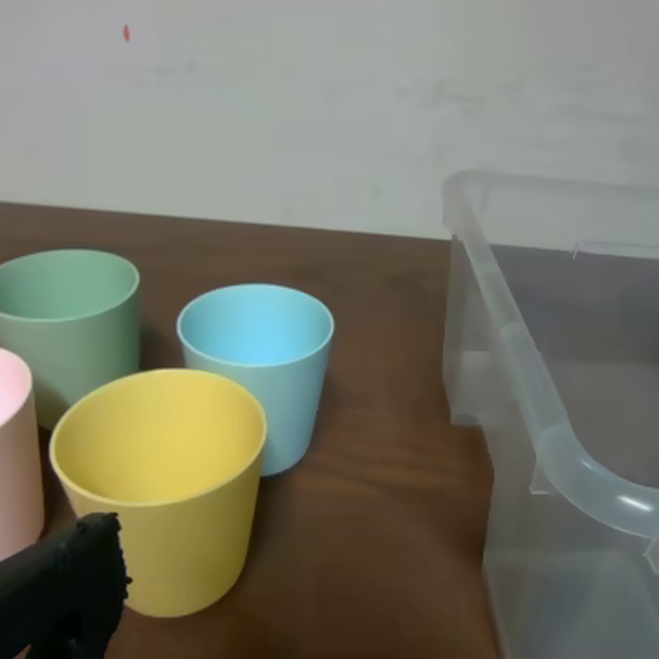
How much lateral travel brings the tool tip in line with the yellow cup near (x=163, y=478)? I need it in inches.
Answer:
left by 4.2 inches
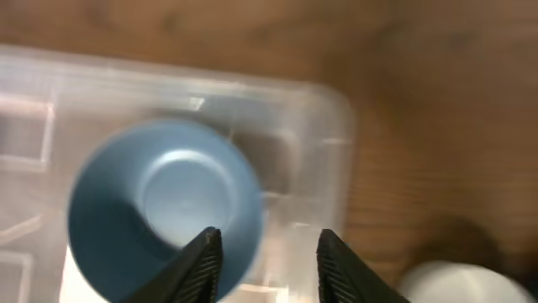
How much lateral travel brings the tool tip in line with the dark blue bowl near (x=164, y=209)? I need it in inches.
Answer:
left by 4.3 inches
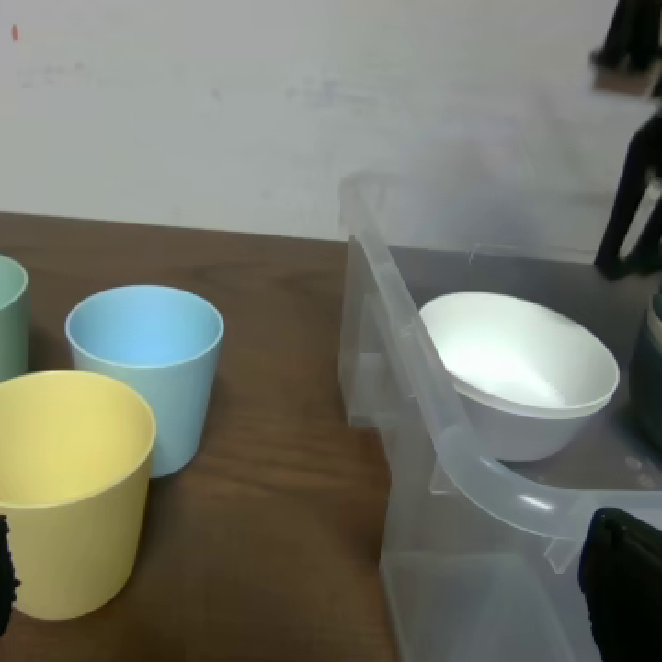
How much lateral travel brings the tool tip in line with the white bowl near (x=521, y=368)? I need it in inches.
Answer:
right by 6.2 inches
